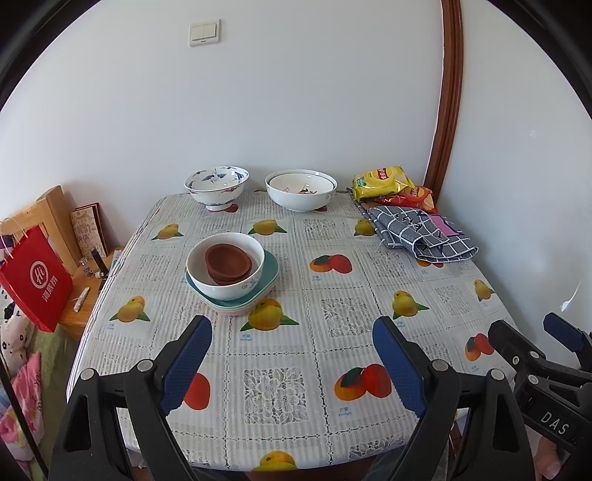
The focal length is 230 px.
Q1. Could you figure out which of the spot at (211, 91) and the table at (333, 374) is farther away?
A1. The spot at (211, 91).

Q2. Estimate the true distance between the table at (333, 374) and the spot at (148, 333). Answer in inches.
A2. 11.4 inches.

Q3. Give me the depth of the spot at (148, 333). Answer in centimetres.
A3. 29.8 centimetres.

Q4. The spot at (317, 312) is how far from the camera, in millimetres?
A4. 359 millimetres.

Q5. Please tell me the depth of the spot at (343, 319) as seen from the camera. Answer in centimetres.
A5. 34.7 centimetres.

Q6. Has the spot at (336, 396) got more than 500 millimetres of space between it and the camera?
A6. No.

